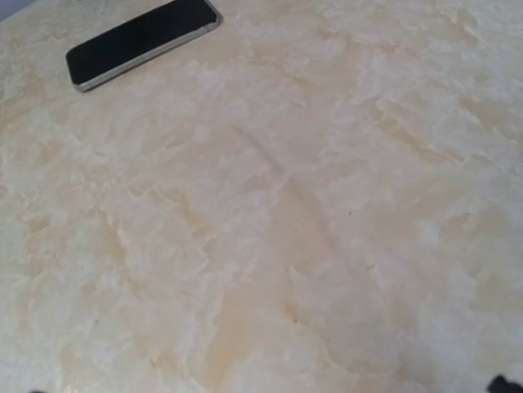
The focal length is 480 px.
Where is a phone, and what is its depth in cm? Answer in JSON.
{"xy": [189, 17], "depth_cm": 43.9}
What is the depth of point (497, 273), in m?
0.232
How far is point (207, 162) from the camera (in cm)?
32.7
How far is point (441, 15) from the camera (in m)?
0.374
